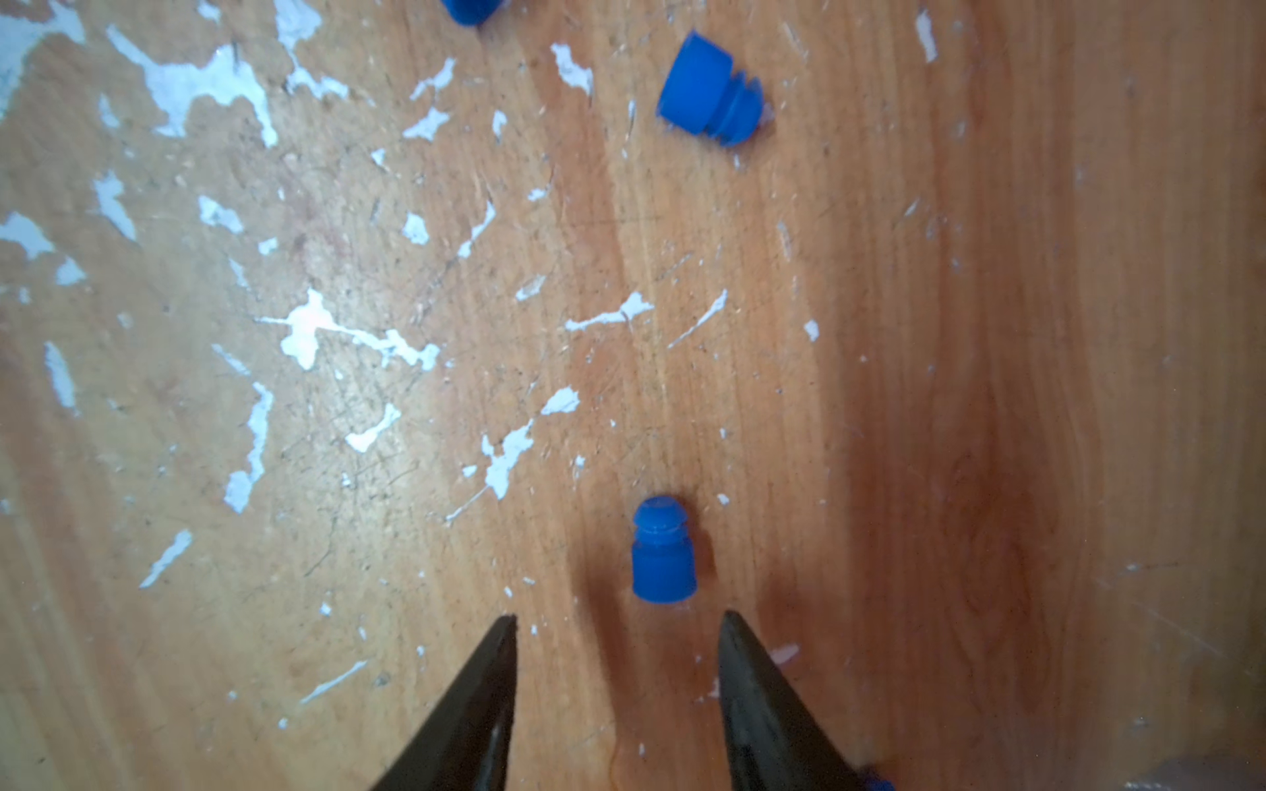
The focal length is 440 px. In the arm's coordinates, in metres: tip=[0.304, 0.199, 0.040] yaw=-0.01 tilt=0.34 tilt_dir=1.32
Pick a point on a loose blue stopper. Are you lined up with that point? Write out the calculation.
Loose blue stopper: at (663, 551)
Going straight down, the gripper lands at: (614, 569)
Offset right in the image ≈ 0.011 m
Offset up in the image ≈ 0.011 m
Image right, in the arm's axes = (cos(yaw), sin(yaw)) = (cos(-0.01), sin(-0.01)) = (1.000, -0.010)
Image up, in the arm's axes = (-sin(yaw), cos(yaw)) = (0.010, 1.000)
Move = offset right * image right + offset up * image up = 0.011 * (1.000, -0.010) + 0.011 * (0.010, 1.000) = (0.011, 0.011) m
New position = tip + move = (0.304, 0.199) + (0.011, 0.011) = (0.315, 0.210) m
Length of the move = sqrt(0.011^2 + 0.011^2) = 0.016 m
Lined up (within 0.02 m)? 0.016 < 0.02, so yes
